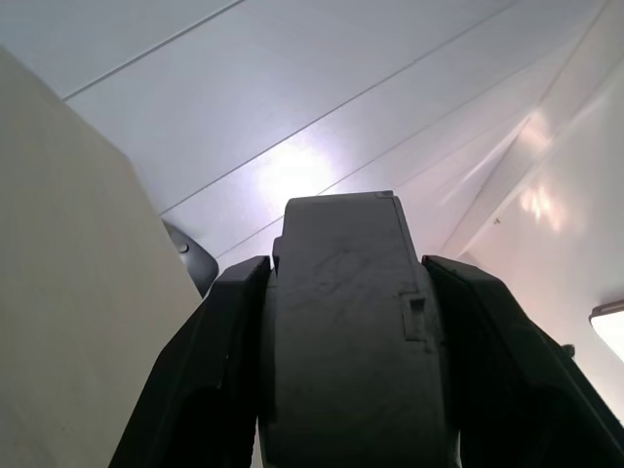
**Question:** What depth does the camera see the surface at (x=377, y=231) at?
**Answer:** 9.4 cm

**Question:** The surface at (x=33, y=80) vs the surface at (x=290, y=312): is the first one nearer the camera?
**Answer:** no

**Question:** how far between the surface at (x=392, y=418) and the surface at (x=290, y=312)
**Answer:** 2.7 cm

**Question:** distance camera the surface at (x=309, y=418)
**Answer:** 6.5 cm

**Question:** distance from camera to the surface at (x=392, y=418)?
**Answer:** 6.4 cm

